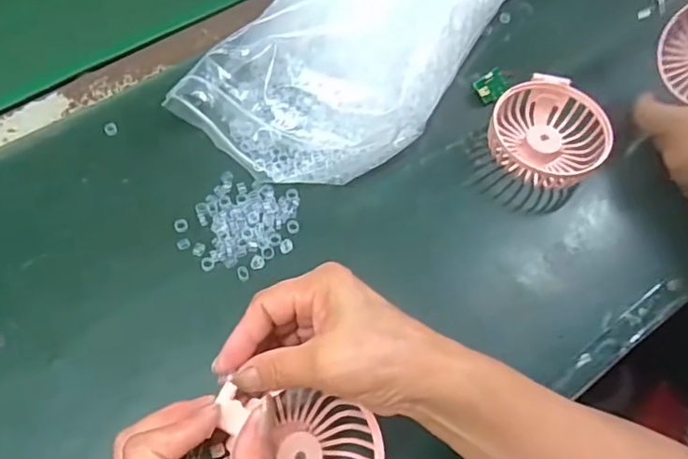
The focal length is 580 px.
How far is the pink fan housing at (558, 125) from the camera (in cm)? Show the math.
Edge pixels: (487, 131), (614, 132)
True size ≈ 10.1 cm
Apparent size = √((614 − 487)² + (132 − 131)²) = 127 px
Depth = focal length × true size / apparent size = 580 × 10.1 / 127 = 46.1 cm
